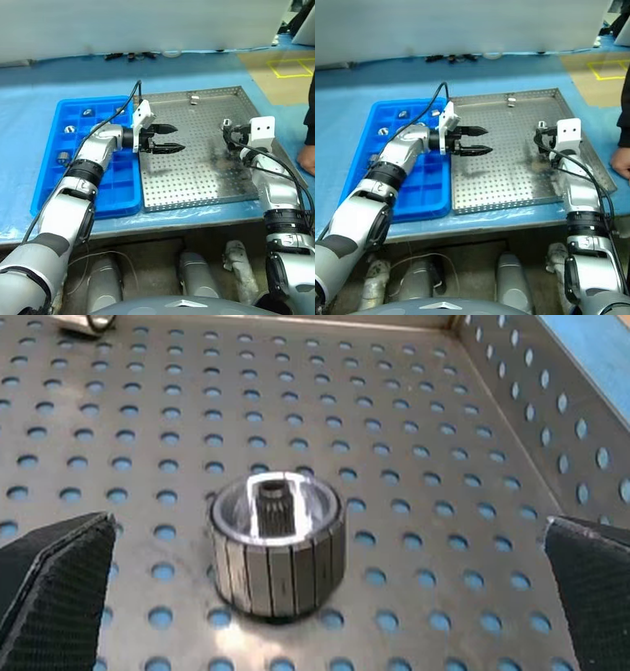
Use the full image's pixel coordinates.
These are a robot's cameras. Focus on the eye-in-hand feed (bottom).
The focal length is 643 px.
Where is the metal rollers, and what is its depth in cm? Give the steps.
Position in the image: (277, 544)
Edges: (272, 471), (286, 619)
Size in pixels = sqrt((286 - 272)**2 + (619 - 471)**2) = 149 px
Physical size ~ 3.8 cm
Depth = focal length * physical size / size in pixels = 643 * 3.8 / 149 = 16.4 cm
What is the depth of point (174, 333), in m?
0.267
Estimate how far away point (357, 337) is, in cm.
28.1
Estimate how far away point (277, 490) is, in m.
0.165
